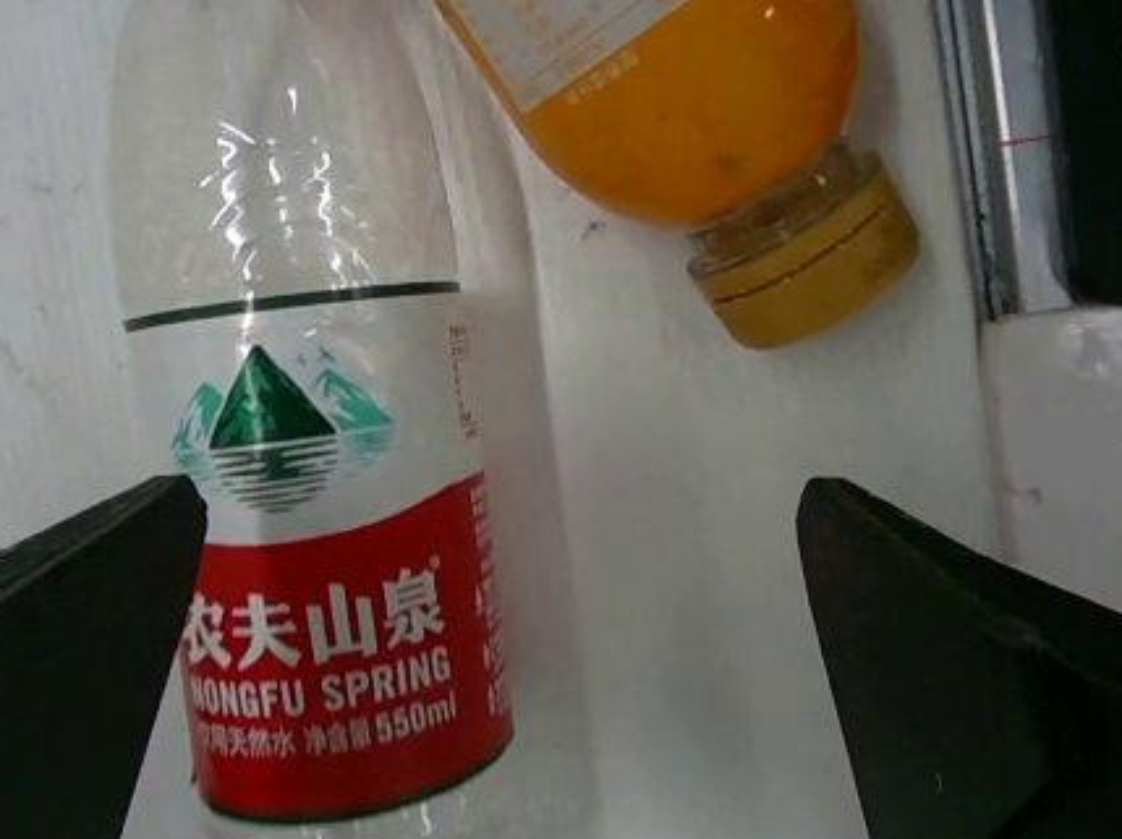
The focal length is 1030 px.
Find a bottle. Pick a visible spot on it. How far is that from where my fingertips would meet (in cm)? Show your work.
Where the fingertips would meet: pixel (513, 502), depth ≈ 14.9 cm
Bottle: pixel (281, 233), depth ≈ 17.5 cm
Forward = object depth − fingertip depth = 17.5 − 14.9 = 2.6 cm
Right of the fingertips ≈ -4.1 cm
Down from the fingertips ≈ -4.3 cm
Total distance = √(forward² + right² + down²) = √(2.6² + (-4.1)² + (-4.3)²) = 6.5 cm
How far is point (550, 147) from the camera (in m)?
0.17
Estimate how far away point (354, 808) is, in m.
0.17
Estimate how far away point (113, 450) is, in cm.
23.9
